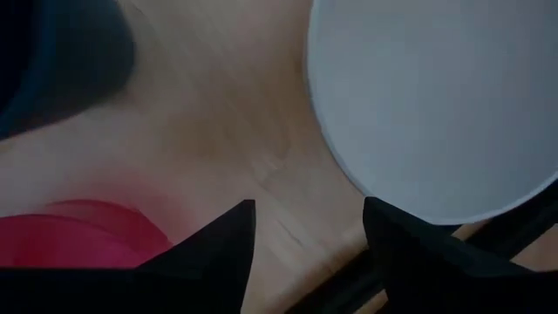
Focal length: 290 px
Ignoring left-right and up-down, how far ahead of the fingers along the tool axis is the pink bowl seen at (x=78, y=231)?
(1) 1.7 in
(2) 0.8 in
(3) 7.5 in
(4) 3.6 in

1

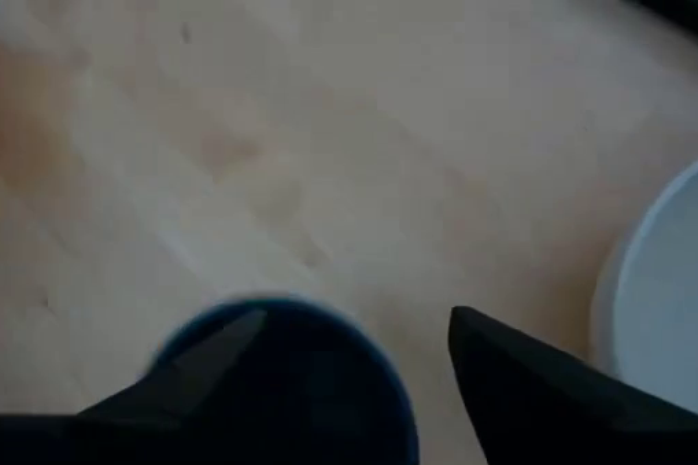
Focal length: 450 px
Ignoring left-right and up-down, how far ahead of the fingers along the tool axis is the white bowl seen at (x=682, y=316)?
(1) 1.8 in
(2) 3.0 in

2

